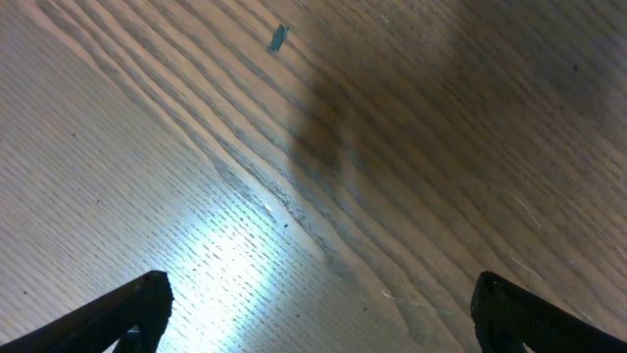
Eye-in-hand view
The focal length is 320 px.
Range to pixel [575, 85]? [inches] 6.2in
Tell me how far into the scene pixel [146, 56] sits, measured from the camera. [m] 0.169m
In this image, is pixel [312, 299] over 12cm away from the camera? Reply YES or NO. YES
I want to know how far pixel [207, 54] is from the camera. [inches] 6.6in
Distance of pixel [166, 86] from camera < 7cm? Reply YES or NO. NO
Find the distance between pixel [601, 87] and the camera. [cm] 15.6cm
